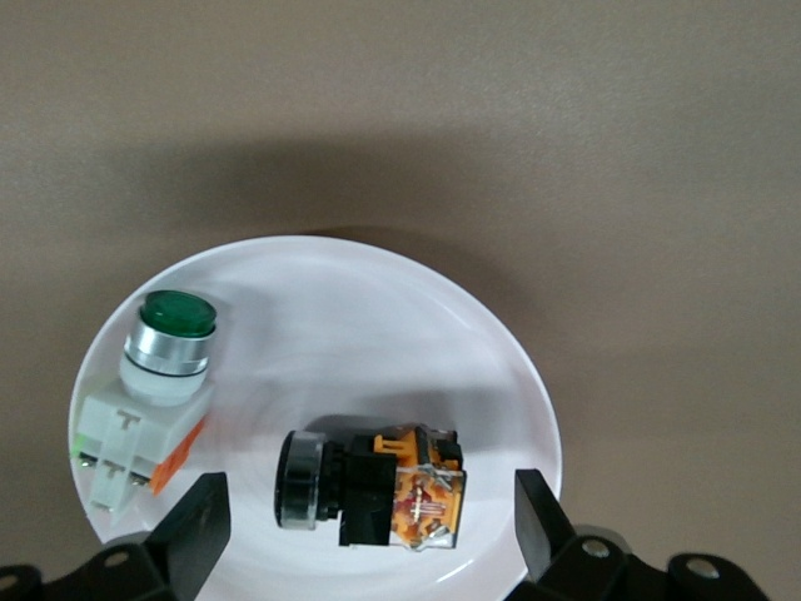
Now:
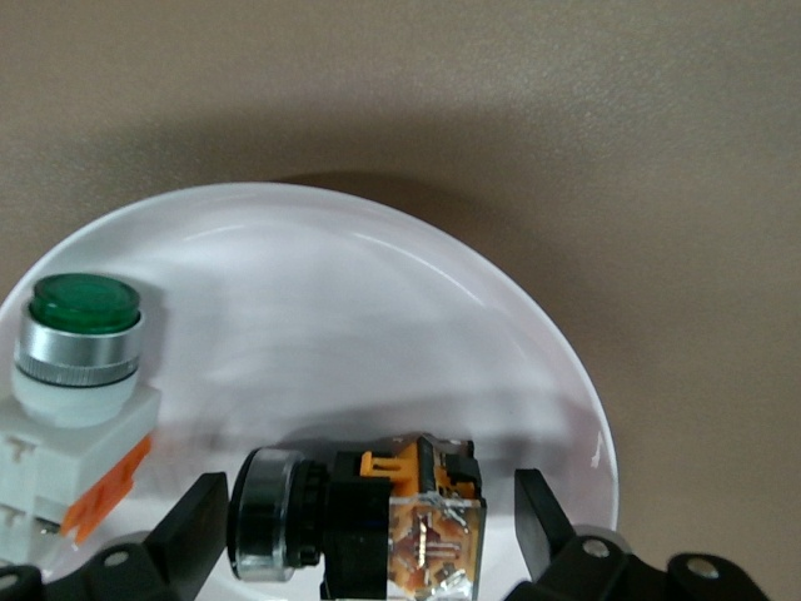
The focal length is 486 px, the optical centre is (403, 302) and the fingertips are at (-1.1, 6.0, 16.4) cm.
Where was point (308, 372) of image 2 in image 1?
[333, 373]
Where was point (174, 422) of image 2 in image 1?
[225, 407]
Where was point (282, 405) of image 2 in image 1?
[312, 396]
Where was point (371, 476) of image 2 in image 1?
[382, 453]
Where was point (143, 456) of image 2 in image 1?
[198, 433]
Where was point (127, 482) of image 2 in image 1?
[186, 453]
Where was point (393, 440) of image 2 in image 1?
[396, 428]
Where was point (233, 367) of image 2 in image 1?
[275, 367]
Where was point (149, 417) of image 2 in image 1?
[207, 402]
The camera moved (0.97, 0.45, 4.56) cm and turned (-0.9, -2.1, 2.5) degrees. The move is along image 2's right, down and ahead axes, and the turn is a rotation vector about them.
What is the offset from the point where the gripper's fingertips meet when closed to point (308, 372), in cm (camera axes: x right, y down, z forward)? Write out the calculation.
Match in image 1: (333, 373)
Lens distortion: small
With the camera's turn undone = (333, 373) rotated by (0.9, 2.1, -2.5) degrees = (354, 367)
Disparity in x = 354 − 308 = 46 px
Pixels from centre = 354 − 403 = -49 px
Depth = (focal length × move right − pixels from centre × move ahead) / disparity = (486 × 0.97 − (-49) × 4.56) / 46 = (471.42 − (-223.44)) / 46 = 694.86 / 46 = 15.1 cm
Right of the camera = (x − centre x) × depth / focal length = (308 − 403) × 15.1 / 486 = -3.0 cm
Down from the camera = (y − centre y) × depth / focal length = (372 − 302) × 15.1 / 486 = 2.2 cm
From the fingertips = (right, down, depth) − fingertips = (-3.0, 2.2, 15.1) − (-1.1, 6.0, 16.4) = (-1.9, -3.8, -1.3) cm
Between the fingers? no
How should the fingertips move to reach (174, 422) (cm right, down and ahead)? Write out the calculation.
Match in image 1: (225, 407)
Lens distortion: small
With the camera's turn undone = (225, 407) rotated by (0.9, 2.1, -2.5) degrees = (250, 405)
Disparity in x = 250 − 174 = 76 px
Pixels from centre = 250 − 403 = -153 px
Depth = (focal length × move right − pixels from centre × move ahead) / disparity = (486 × 0.97 − (-153) × 4.56) / 76 = (471.42 − (-697.68)) / 76 = 1169.1 / 76 = 15.4 cm
Right of the camera = (x − centre x) × depth / focal length = (174 − 403) × 15.4 / 486 = -7.3 cm
Down from the camera = (y − centre y) × depth / focal length = (422 − 302) × 15.4 / 486 = 3.8 cm
From the fingertips = (right, down, depth) − fingertips = (-7.3, 3.8, 15.4) − (-1.1, 6.0, 16.4) = (-6.2, -2.2, -1.0) cm
Between the fingers? no
